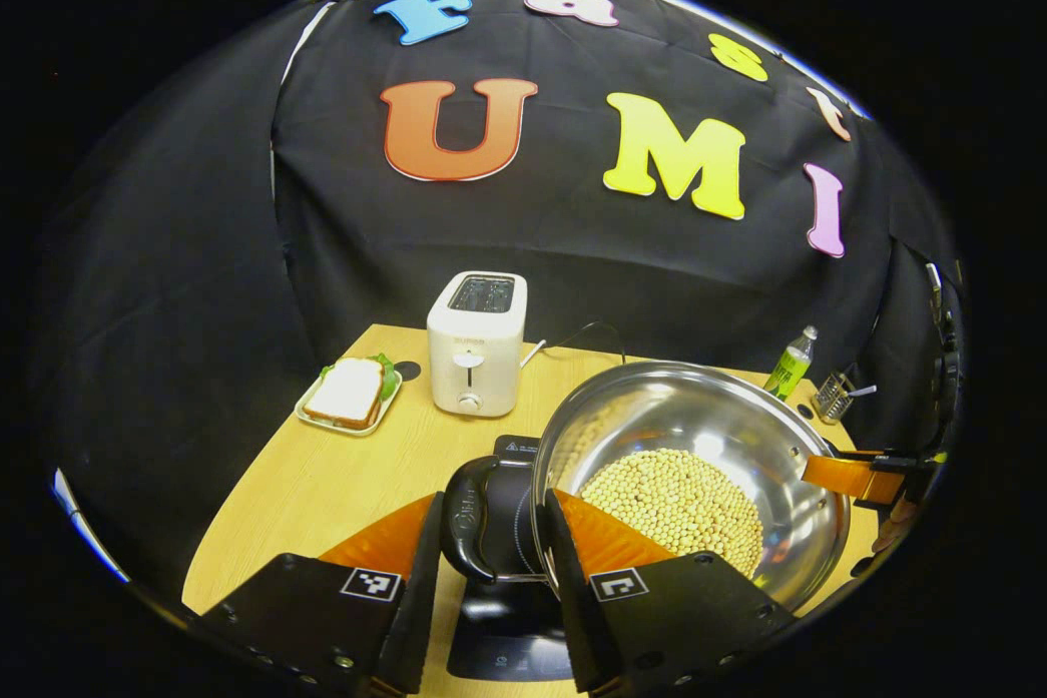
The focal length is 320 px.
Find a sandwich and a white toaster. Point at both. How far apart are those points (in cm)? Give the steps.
Sandwich: at (358, 381), depth ≈ 41.4 cm
White toaster: at (478, 310), depth ≈ 39.1 cm
Offset across the image ≈ 20.0 cm
Depth offset = 41.4 − 39.1 = 2.3 cm
Straight-line distance = √(offset across the image² + depth offset²) = √(20.0² + 2.3²) = 20.1 cm
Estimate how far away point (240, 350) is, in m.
0.522
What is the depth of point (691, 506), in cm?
20.2
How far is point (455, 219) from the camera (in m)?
0.565
